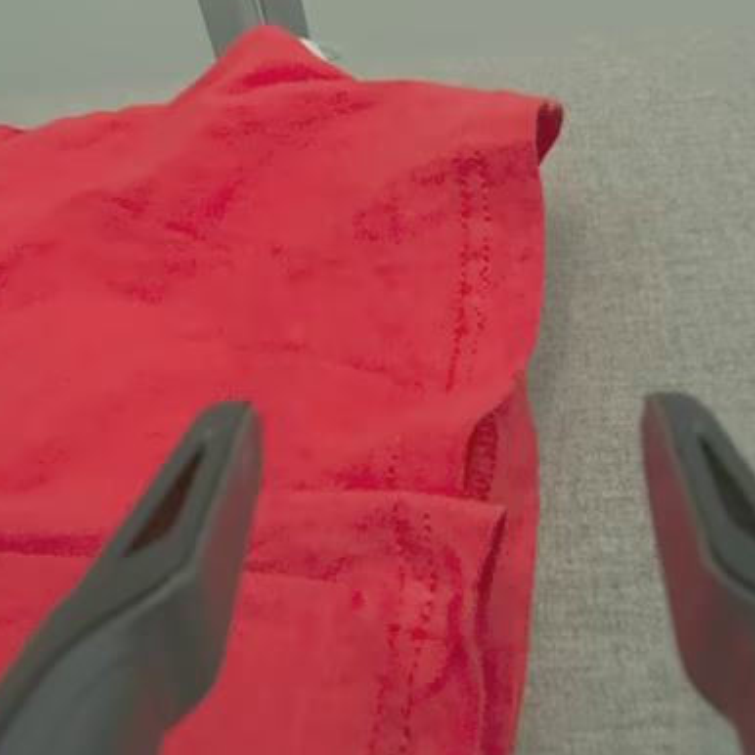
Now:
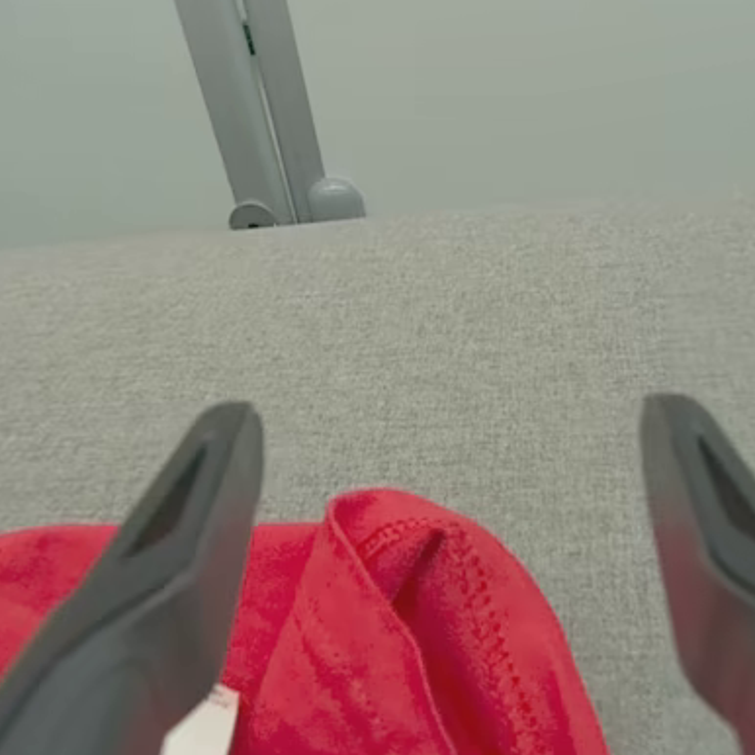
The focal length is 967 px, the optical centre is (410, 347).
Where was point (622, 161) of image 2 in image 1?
[611, 25]
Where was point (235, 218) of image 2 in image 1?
hidden
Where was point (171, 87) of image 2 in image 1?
out of view
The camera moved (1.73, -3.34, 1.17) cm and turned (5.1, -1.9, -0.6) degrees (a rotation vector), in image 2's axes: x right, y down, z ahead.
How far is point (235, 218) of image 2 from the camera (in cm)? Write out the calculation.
In image 1: hidden, so can't triangulate
Estimated depth: about 72.1 cm
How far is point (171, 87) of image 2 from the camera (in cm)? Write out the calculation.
In image 1: out of view, so can't triangulate
Estimated depth: about 66.8 cm
